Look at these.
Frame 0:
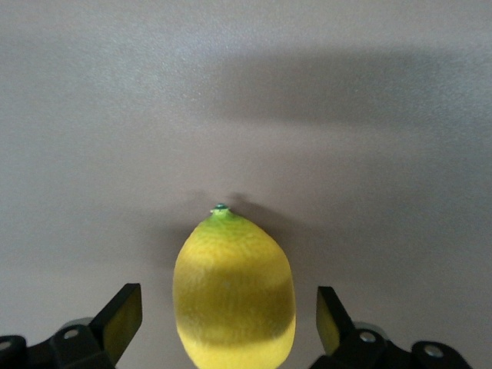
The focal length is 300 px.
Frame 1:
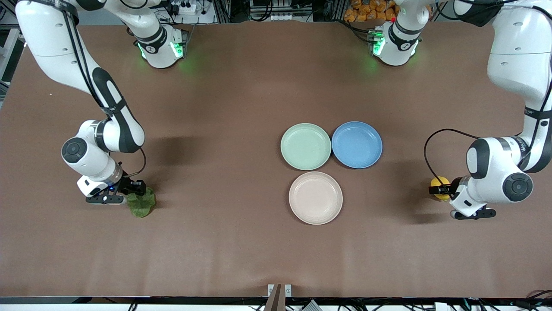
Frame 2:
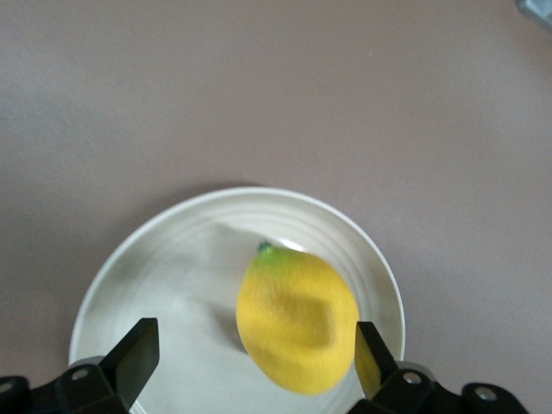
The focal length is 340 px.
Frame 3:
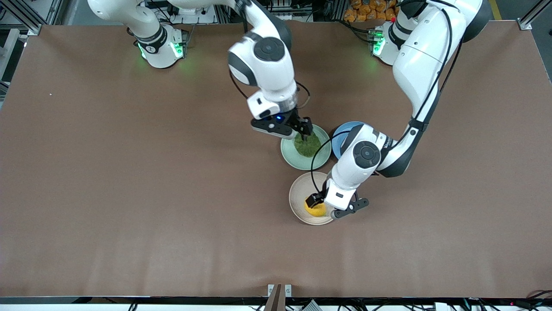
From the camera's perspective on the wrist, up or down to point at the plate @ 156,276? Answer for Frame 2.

Up, in its own frame.

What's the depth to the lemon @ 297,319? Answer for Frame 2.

168 millimeters or so.

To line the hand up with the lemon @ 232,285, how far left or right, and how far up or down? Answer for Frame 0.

4 millimeters right and 24 millimeters up should do it.

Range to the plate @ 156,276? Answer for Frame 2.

About 196 millimeters.

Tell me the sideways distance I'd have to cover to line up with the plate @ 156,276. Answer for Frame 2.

Best guess: 62 millimeters left.

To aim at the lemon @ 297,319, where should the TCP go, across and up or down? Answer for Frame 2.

It needs 20 millimeters right and 7 millimeters up.

